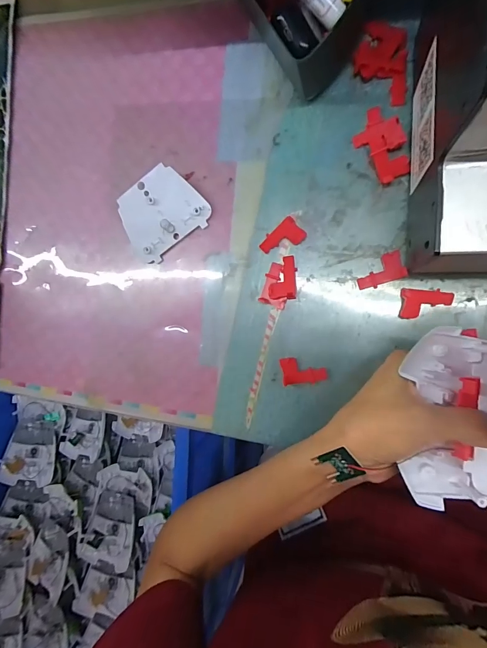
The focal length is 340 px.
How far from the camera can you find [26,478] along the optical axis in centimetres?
59.1

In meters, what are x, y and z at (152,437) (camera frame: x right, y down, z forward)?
(-0.161, 0.200, 0.600)

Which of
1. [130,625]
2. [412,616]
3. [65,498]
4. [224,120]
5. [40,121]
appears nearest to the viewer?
[412,616]

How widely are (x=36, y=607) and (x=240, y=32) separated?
0.844 meters

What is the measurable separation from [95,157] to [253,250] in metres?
0.192

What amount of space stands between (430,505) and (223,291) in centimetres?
22.0

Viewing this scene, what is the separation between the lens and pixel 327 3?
255 millimetres

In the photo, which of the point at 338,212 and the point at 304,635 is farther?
the point at 338,212

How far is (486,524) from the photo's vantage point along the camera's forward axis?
1.148ft

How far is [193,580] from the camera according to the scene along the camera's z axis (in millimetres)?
285

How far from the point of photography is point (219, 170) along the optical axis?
1.035 ft

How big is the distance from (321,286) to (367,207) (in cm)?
7.5

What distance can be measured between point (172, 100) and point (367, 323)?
0.900 ft

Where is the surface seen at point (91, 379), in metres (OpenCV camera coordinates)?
(-0.156, 0.058, 0.350)

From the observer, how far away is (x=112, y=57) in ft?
1.095

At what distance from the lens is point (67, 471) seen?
62.3 cm

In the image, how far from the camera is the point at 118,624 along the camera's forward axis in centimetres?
25.9

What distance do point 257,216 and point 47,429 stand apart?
55.9 cm

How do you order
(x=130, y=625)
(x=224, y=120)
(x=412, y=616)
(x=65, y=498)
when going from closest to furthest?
(x=412, y=616)
(x=130, y=625)
(x=224, y=120)
(x=65, y=498)

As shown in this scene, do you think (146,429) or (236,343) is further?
(146,429)

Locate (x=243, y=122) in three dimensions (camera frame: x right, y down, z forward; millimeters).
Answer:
(0, -183, 308)

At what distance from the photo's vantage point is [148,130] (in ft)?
1.077

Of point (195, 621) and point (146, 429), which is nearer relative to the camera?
point (195, 621)
